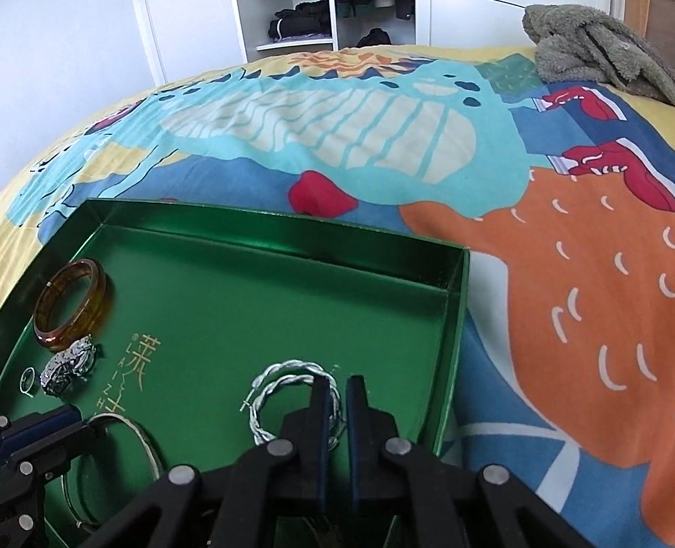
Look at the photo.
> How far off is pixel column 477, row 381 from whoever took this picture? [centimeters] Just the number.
11.2
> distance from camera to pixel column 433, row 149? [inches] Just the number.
9.8
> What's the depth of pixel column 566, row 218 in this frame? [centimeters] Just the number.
17.4
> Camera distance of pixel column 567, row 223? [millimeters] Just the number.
169
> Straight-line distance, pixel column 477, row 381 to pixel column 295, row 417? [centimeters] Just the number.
7.2
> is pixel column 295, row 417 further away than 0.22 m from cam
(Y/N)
N
